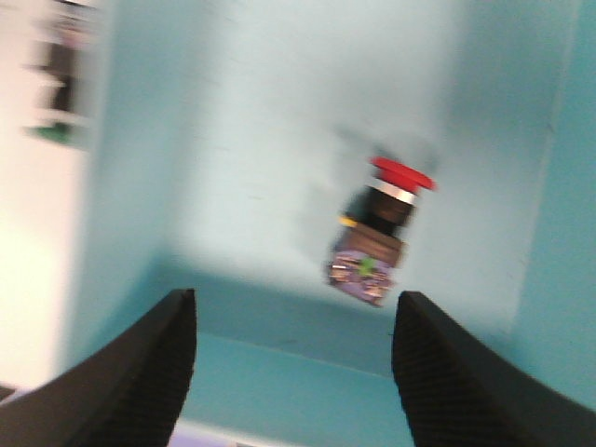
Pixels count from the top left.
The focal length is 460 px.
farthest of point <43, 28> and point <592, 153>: Point <43, 28>.
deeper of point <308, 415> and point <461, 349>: Point <308, 415>.
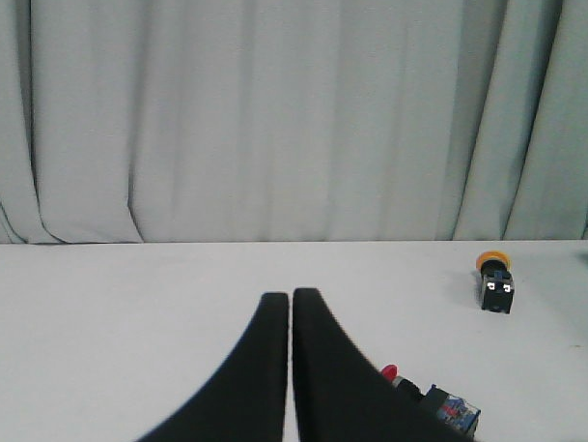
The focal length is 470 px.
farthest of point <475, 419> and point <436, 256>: Point <436, 256>.
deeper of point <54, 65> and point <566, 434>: Point <54, 65>.
